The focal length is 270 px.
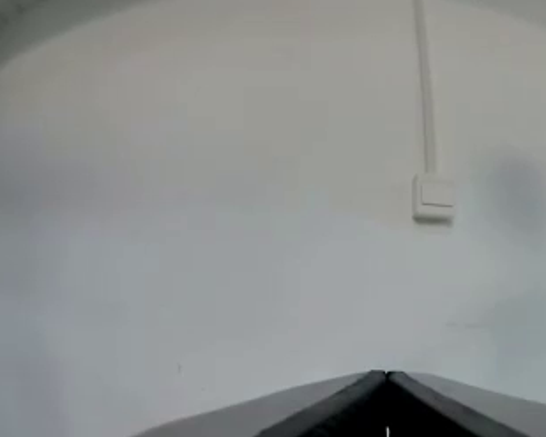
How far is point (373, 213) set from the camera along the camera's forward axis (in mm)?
521

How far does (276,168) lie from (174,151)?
272 mm

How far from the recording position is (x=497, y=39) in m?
0.55

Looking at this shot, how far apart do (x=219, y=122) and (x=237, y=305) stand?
0.42 m

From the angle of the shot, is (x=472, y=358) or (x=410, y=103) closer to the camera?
(x=472, y=358)

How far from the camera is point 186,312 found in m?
0.59

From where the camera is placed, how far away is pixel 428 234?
0.48 meters

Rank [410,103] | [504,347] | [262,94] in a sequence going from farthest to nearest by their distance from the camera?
[262,94] > [410,103] > [504,347]

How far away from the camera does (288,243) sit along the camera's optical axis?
0.56 metres

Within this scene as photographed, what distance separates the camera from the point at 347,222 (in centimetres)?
53.2

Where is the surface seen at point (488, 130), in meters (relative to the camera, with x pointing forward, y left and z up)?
(0.491, -0.500, 0.238)

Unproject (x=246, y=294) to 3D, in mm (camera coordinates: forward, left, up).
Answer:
(556, 58, -152)

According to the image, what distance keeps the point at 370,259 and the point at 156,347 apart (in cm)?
51.1

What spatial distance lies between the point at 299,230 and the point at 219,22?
714 millimetres

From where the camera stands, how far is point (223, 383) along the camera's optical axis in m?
0.53

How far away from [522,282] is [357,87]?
61.1 centimetres

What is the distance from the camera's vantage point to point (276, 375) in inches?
19.76

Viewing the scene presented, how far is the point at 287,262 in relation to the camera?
1.795 feet

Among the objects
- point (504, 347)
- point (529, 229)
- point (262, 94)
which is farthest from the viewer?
point (262, 94)

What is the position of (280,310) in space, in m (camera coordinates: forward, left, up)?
(0.529, -0.007, -0.182)

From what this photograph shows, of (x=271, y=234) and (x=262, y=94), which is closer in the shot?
(x=271, y=234)

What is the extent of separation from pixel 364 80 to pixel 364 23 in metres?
0.23

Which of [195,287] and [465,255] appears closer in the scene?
[465,255]
